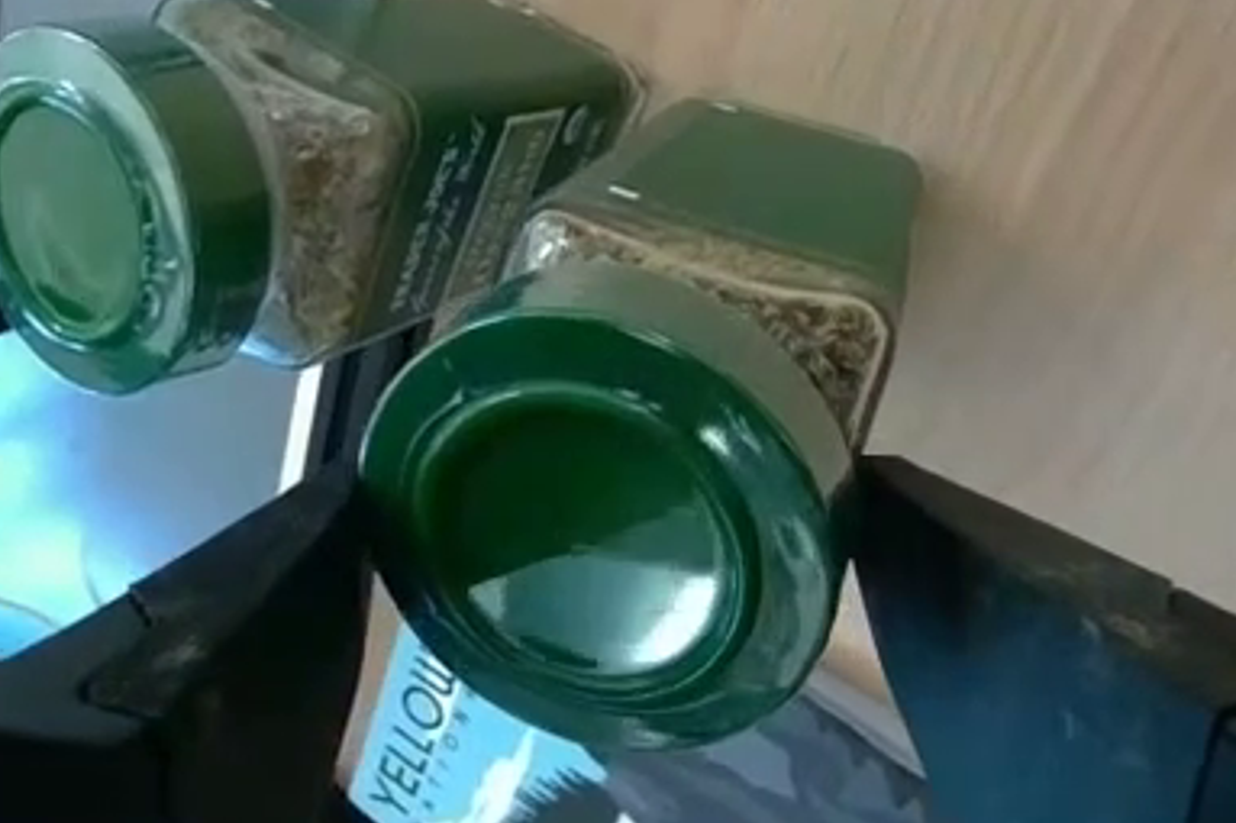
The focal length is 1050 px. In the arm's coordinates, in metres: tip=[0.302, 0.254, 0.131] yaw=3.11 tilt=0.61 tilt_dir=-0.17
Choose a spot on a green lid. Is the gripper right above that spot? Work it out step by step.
Green lid: at (598, 524)
Where the gripper would land: (624, 503)
Offset right in the picture: about 0.008 m, after correcting for the viewing angle (in raw pixels, the point is left of the landing spot)
Offset up in the picture: about 0.006 m, after correcting for the viewing angle (in raw pixels, the point is below the landing spot)
Picture right, in the arm's axes = (cos(yaw), sin(yaw)) = (cos(3.11), sin(3.11)) = (-1.000, 0.032)
Picture up, in the arm's axes = (-sin(yaw), cos(yaw)) = (-0.032, -1.000)
Move = offset right * picture right + offset up * picture up = 0.008 * (-1.000, 0.032) + 0.006 * (-0.032, -1.000) = (-0.008, -0.006) m
New position = tip + move = (0.302, 0.254) + (-0.008, -0.006) = (0.294, 0.248) m
Length of the move = sqrt((-0.008)^2 + (-0.006)^2) = 0.010 m
Lined up (within 0.02 m)? 0.010 < 0.02, so yes
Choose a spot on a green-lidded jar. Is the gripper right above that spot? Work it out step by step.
Green-lidded jar: at (637, 472)
Where the gripper would land: (624, 503)
Offset right in the picture: about 0.011 m
Offset up in the picture: about 0.011 m
Picture right, in the arm's axes = (cos(yaw), sin(yaw)) = (cos(3.11), sin(3.11)) = (-1.000, 0.032)
Picture up, in the arm's axes = (-sin(yaw), cos(yaw)) = (-0.032, -1.000)
Move = offset right * picture right + offset up * picture up = 0.011 * (-1.000, 0.032) + 0.011 * (-0.032, -1.000) = (-0.011, -0.011) m
New position = tip + move = (0.302, 0.254) + (-0.011, -0.011) = (0.291, 0.243) m
Length of the move = sqrt((-0.011)^2 + (-0.011)^2) = 0.016 m
Lined up (within 0.02 m)? 0.016 < 0.02, so yes
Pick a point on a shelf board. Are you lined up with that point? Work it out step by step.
Shelf board: at (1102, 117)
Where the gripper would land: (624, 503)
Offset right in the picture: about 0.030 m
Offset up in the picture: about 0.035 m
Picture right, in the arm's axes = (cos(yaw), sin(yaw)) = (cos(3.11), sin(3.11)) = (-1.000, 0.032)
Picture up, in the arm's axes = (-sin(yaw), cos(yaw)) = (-0.032, -1.000)
Move = offset right * picture right + offset up * picture up = 0.030 * (-1.000, 0.032) + 0.035 * (-0.032, -1.000) = (-0.031, -0.034) m
New position = tip + move = (0.302, 0.254) + (-0.031, -0.034) = (0.271, 0.220) m
Length of the move = sqrt((-0.031)^2 + (-0.034)^2) = 0.046 m
Lined up (within 0.02 m)? 0.046 >= 0.02, so no
